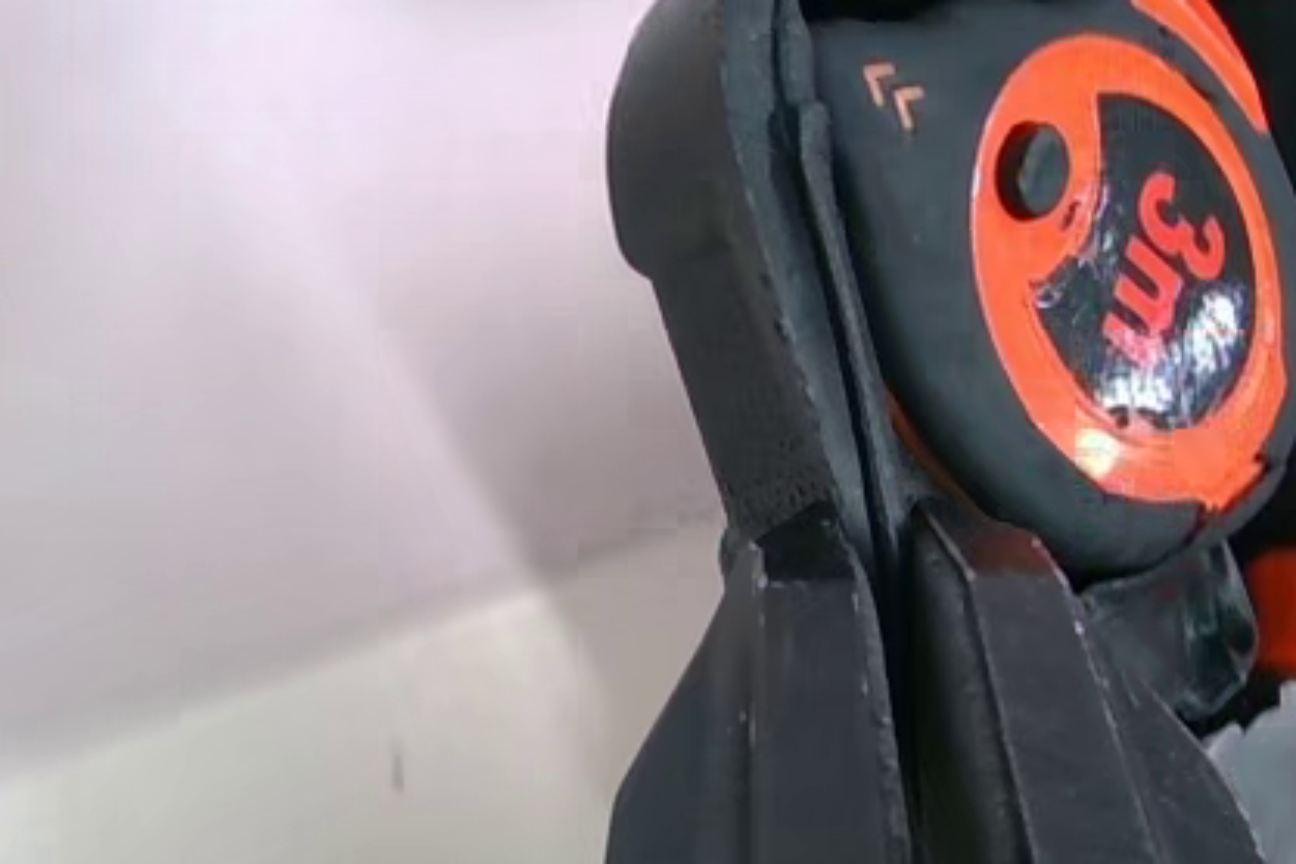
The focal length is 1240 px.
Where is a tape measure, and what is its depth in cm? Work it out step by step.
Location: (1070, 216)
Endpoints: (1032, 1), (1132, 567)
Size in pixels = √((1132 - 1032)² + (567 - 1)²) = 575 px
True size ≈ 5.6 cm
Depth = focal length × true size / size in pixels = 1240 × 5.6 / 575 = 12.1 cm
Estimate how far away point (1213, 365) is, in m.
0.125
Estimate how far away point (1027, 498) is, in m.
0.109
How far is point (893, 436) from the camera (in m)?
0.100
